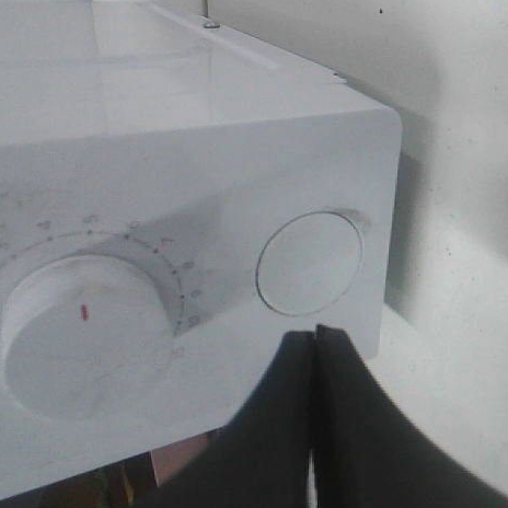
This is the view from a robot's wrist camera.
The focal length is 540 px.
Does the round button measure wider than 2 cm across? Yes
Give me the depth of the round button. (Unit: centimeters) Approx. 16.9 cm
